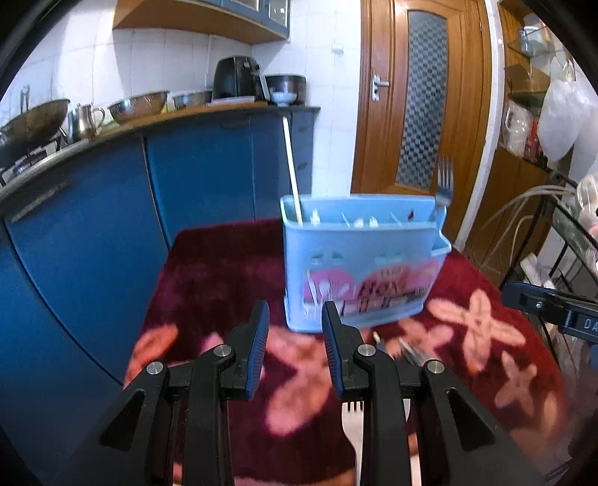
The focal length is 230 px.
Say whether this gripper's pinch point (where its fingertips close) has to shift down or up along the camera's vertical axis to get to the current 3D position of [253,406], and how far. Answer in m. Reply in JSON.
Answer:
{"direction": "down", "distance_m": 0.111}

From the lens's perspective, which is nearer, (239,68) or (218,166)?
(218,166)

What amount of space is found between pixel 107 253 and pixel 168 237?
0.203 meters

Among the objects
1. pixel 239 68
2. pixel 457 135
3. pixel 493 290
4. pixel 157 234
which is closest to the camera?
pixel 493 290

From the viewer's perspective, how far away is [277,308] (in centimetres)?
28.7

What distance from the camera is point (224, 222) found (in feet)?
2.714

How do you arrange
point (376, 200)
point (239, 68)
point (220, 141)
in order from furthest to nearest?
point (239, 68)
point (220, 141)
point (376, 200)

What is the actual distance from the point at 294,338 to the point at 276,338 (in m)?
0.020

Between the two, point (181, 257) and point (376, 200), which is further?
point (181, 257)

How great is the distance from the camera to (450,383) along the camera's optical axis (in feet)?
0.170

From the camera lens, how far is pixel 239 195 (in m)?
0.868

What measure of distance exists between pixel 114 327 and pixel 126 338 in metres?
0.062

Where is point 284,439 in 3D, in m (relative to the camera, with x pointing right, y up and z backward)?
(-0.011, -0.165, -0.148)

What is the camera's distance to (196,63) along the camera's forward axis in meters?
0.881

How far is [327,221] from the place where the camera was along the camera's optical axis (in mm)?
249

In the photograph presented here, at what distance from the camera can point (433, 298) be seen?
0.974 feet

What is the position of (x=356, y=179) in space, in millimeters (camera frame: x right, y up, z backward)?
(417, 496, -1545)

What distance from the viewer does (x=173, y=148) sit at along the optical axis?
0.504 metres

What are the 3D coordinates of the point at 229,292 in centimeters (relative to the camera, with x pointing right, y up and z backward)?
(-9.5, -6.1, -30.7)

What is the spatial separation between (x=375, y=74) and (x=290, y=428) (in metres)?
1.639

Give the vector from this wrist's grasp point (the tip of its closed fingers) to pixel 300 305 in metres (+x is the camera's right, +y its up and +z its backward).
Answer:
(0.003, -0.025, -0.106)

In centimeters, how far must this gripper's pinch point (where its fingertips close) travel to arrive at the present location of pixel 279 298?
17.6

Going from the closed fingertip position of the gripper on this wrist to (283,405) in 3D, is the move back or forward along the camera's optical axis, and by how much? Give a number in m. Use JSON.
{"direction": "forward", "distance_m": 0.047}

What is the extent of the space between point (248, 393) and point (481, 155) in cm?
170.8

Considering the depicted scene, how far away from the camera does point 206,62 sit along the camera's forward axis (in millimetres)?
936

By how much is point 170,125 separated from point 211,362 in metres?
0.613

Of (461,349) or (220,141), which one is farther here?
(220,141)
